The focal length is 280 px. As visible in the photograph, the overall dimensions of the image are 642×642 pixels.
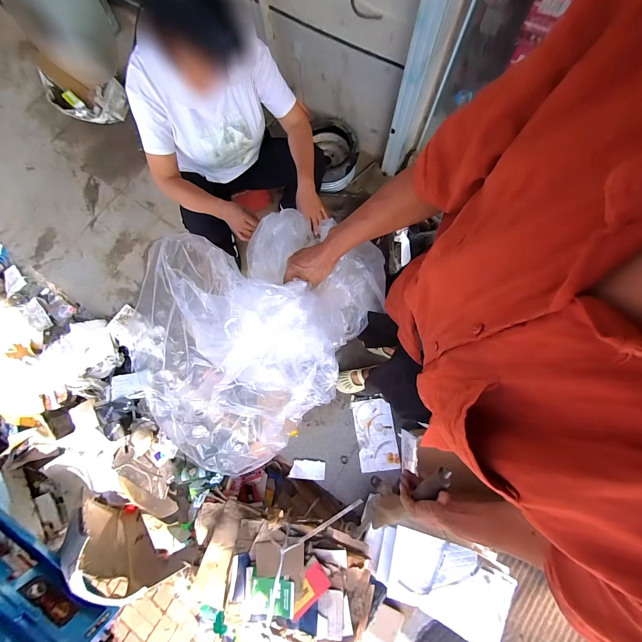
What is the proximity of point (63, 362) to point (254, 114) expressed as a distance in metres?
1.29

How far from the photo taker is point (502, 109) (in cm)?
21.9

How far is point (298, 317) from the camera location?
1.497 feet

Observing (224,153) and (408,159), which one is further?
(408,159)

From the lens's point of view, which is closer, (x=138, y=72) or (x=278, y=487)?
(x=138, y=72)

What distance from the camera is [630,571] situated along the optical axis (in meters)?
0.14

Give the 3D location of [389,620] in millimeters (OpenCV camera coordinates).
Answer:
(250, 1093, 1031)

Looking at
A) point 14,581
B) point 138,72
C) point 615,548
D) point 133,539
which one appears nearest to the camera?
point 615,548

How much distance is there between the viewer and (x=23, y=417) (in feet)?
5.00

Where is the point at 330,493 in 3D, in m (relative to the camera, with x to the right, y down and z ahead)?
(0.039, 0.718, 1.174)

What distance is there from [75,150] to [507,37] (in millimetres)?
2395

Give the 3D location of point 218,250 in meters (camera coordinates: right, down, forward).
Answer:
(-0.204, -0.140, 0.562)

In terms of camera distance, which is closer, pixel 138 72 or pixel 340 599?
pixel 138 72

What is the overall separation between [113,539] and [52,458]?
0.56m

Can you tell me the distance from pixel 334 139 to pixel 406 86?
0.50 metres

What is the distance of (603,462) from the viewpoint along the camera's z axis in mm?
143

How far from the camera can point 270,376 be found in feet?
1.72

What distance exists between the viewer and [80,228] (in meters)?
1.48

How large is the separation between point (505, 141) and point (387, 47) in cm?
117.6

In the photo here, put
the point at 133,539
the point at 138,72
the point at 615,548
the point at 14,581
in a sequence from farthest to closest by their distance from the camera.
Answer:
the point at 133,539 → the point at 14,581 → the point at 138,72 → the point at 615,548

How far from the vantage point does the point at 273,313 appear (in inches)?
17.14

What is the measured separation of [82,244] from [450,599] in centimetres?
214.9

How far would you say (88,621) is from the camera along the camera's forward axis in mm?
1026
